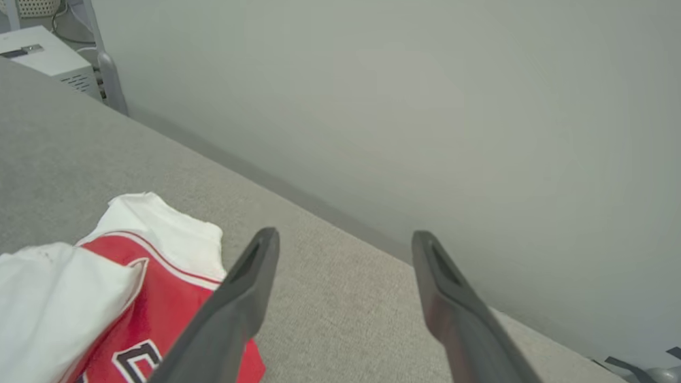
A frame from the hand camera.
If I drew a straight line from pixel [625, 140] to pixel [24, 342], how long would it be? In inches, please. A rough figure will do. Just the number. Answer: 20
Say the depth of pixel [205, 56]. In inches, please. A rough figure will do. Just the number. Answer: 22
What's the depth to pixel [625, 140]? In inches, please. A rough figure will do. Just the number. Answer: 13
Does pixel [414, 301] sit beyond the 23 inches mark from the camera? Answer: No.
